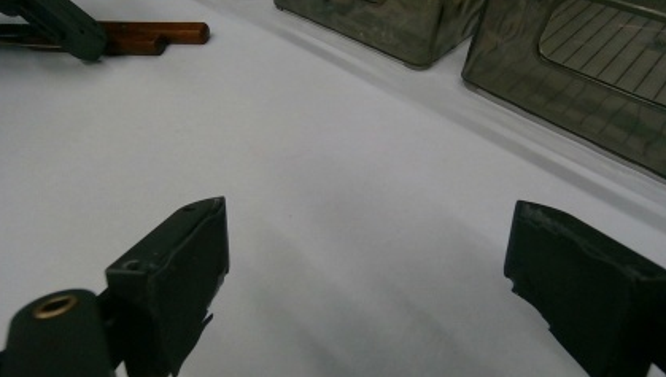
Where along the depth axis is point x=126, y=247, counting from the camera in metres?
0.144
Work out how far point x=595, y=250 is from point x=126, y=247. Measure in metres.
0.158
How far is point x=243, y=182 from where the picture was taken in metres?
0.164
How much farther away does point x=336, y=360 sit than point x=595, y=250 in metres?
0.048
What distance separates point x=646, y=225 from the camera in metres?
0.141
Quick one: depth of point x=243, y=223 in metres?
0.150
the camera and point x=202, y=67 less than 0.3 meters apart?
yep
